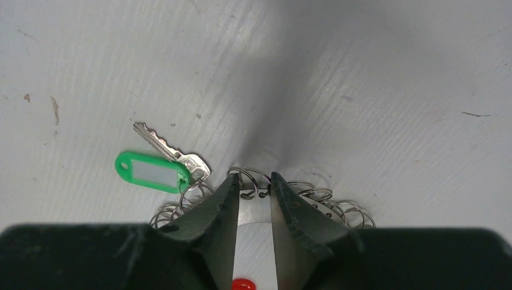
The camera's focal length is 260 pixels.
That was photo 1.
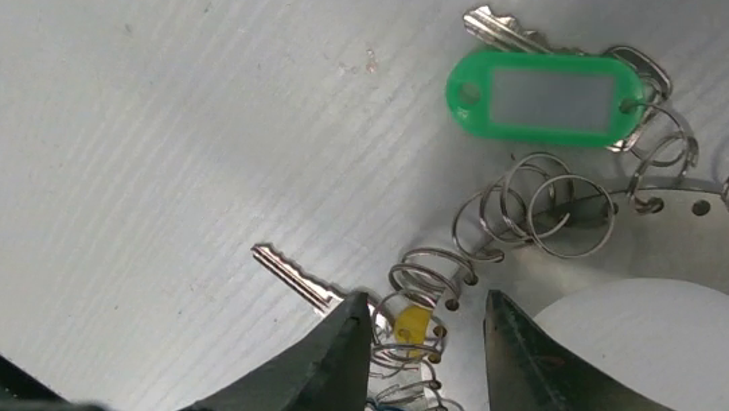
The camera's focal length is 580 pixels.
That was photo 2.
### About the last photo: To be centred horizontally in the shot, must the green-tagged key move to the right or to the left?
left

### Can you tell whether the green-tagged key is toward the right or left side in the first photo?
left

